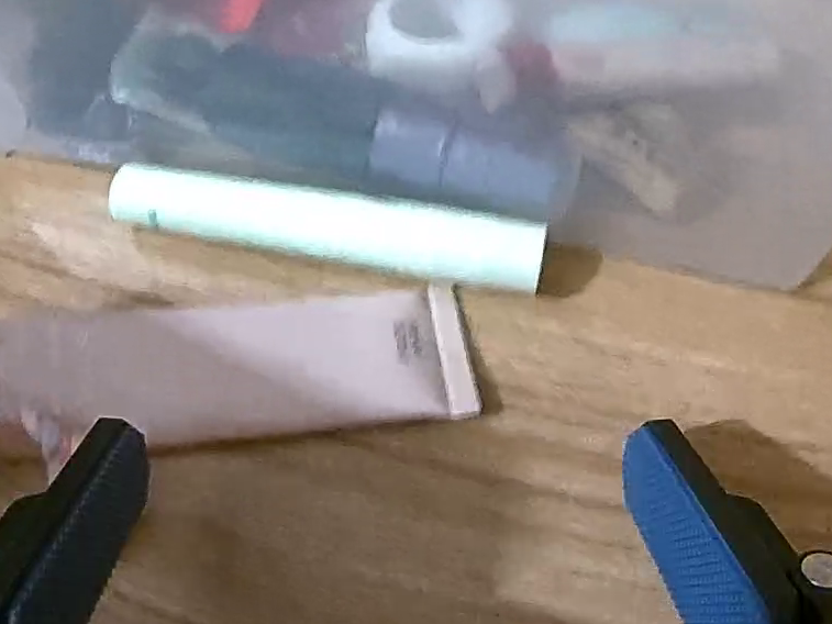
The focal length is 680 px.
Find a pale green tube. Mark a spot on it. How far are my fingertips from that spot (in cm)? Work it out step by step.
Where the fingertips would meet: at (386, 442), depth ≈ 12.9 cm
Pale green tube: at (439, 244), depth ≈ 14.4 cm
Forward = object depth − fingertip depth = 14.4 − 12.9 = 1.5 cm
Right of the fingertips ≈ 1.1 cm
Down from the fingertips ≈ -3.9 cm
Straight-line distance = √(forward² + right² + down²) = √(1.5² + 1.1² + (-3.9)²) = 4.3 cm
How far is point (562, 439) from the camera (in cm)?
13.1
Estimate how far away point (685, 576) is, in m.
0.085
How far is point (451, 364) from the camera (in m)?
0.139
